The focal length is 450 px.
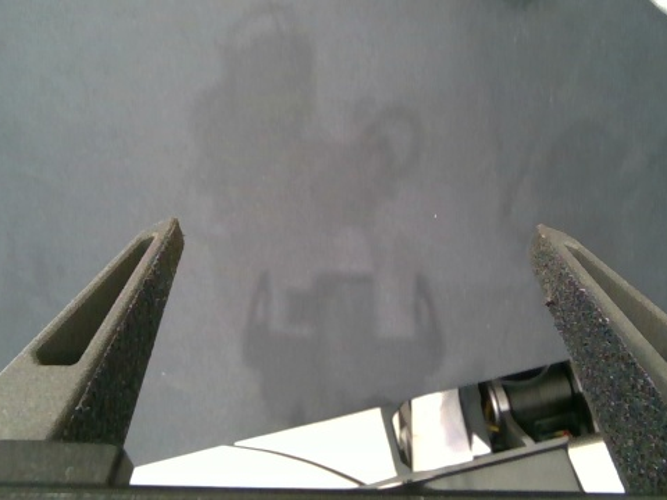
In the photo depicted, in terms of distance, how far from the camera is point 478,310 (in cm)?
31.2

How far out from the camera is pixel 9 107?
0.309 m

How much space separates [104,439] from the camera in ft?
0.253

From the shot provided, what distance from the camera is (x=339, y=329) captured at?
1.018 ft

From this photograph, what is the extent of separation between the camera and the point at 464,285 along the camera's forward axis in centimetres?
31.2

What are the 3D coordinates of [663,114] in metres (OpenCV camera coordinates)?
(0.228, -0.094, 0.317)

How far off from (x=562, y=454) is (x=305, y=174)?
28.7 cm

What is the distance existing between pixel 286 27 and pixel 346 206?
0.133 m

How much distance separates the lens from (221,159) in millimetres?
311

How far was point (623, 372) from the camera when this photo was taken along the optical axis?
0.086m

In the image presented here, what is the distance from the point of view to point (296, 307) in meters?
0.310

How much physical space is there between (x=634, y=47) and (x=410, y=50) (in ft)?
0.509

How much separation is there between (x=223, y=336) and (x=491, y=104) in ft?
0.806

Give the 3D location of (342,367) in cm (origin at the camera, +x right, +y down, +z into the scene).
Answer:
(0.6, 8.1, 31.0)

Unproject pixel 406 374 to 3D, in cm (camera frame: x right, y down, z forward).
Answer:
(5.0, 8.5, 31.0)

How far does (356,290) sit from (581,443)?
0.215m

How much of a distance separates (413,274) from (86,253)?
0.227 m

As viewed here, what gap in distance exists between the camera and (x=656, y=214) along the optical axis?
1.036ft
